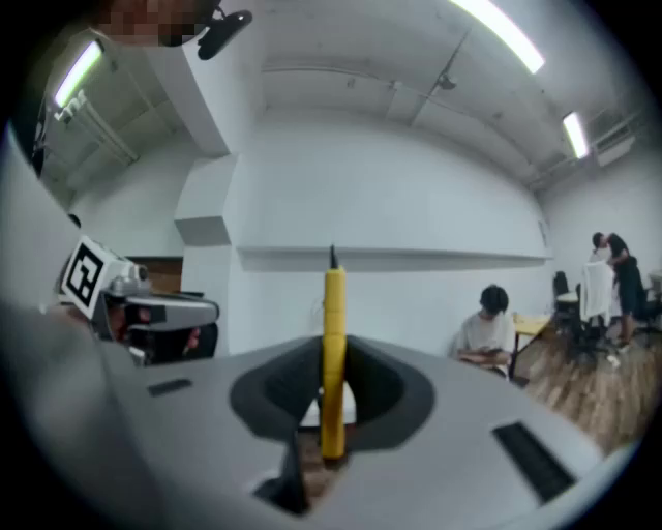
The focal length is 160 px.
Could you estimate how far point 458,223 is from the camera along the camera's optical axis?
120.1 centimetres

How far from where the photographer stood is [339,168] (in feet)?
3.689

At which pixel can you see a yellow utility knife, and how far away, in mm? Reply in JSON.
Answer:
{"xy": [334, 352], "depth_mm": 96}

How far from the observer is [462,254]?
1.242 meters

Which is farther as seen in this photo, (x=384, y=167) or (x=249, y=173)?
(x=384, y=167)

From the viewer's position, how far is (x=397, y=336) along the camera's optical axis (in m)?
1.110

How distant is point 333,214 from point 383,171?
2.065 ft

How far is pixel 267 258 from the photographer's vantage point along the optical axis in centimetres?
109.3

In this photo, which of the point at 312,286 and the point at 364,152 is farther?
the point at 364,152

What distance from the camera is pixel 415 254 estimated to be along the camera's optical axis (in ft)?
4.094

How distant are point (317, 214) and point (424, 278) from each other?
1025mm

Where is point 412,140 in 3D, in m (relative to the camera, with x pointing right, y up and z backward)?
(0.862, 1.334, -1.354)

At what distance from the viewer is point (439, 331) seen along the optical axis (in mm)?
1159

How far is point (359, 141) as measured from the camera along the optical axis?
4.027ft

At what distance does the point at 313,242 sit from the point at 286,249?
22.2 centimetres

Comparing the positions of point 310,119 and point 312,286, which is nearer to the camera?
point 312,286

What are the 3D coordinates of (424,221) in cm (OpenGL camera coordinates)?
(73.5, 32.7, -113.9)

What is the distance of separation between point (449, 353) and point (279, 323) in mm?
1527
